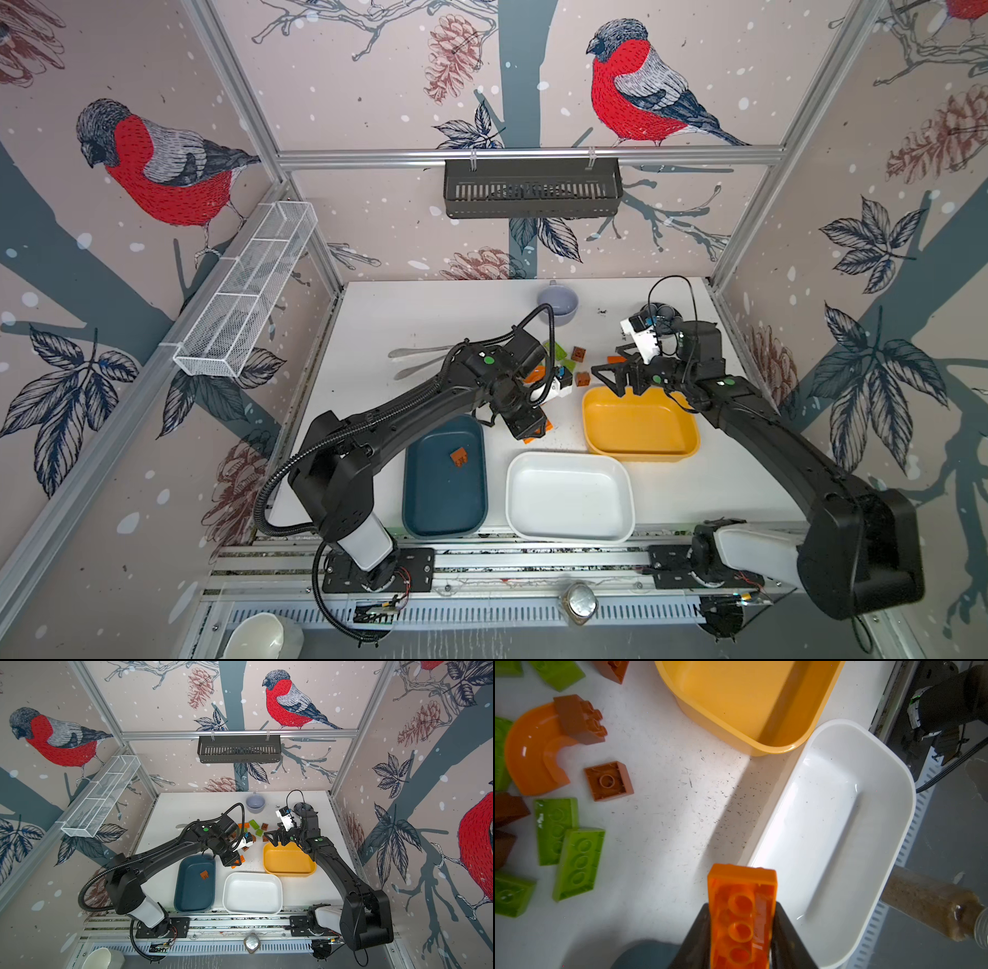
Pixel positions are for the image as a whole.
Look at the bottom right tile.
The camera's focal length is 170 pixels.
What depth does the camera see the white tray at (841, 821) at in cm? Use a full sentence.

Measured from the camera, the white tray at (841, 821) is 26.0 centimeters away.

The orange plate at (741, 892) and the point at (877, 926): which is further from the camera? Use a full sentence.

Depth comparison of the orange plate at (741, 892) and the point at (877, 926): the farther is the point at (877, 926).

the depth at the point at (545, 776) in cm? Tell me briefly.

The point at (545, 776) is at a depth of 17.3 centimeters.

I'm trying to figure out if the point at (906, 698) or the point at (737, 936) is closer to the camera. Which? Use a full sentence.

Of the point at (737, 936) and the point at (906, 698), the one nearer the lens is the point at (737, 936).

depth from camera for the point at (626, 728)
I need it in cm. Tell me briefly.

The point at (626, 728) sits 19.6 centimeters from the camera.

